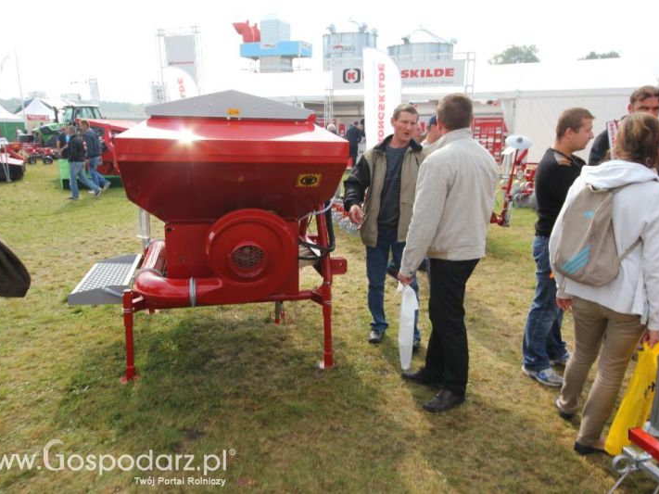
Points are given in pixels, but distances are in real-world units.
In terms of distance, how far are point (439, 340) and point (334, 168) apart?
1.26 m

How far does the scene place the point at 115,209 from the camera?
8.90m

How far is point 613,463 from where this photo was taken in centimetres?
214

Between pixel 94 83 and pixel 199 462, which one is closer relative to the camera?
pixel 199 462

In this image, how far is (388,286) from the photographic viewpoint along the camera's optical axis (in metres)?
5.11

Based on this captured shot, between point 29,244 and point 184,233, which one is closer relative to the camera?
point 184,233

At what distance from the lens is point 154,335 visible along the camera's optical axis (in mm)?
3757

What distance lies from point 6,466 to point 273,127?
220 centimetres

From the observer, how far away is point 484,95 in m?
15.2

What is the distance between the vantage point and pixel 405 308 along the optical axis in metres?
2.97

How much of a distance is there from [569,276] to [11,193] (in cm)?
1186

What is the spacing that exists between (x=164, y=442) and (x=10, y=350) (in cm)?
178

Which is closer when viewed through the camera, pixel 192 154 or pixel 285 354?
pixel 192 154

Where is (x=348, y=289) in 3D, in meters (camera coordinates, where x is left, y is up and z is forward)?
(-0.19, -0.43, 4.85)

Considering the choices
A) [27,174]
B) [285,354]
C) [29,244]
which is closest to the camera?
[285,354]

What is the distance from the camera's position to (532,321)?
3.16m

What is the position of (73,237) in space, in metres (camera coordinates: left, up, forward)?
(3.67, 0.13, 6.94)

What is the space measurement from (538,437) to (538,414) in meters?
0.23

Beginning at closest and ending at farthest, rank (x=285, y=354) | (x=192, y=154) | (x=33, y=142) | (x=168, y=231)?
(x=192, y=154) → (x=168, y=231) → (x=285, y=354) → (x=33, y=142)

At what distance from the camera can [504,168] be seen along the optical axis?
10.0m

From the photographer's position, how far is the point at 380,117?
7.38 metres

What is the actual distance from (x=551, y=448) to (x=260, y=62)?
3900 centimetres

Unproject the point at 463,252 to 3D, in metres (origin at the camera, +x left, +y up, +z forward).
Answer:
(-0.72, -0.03, 2.61)
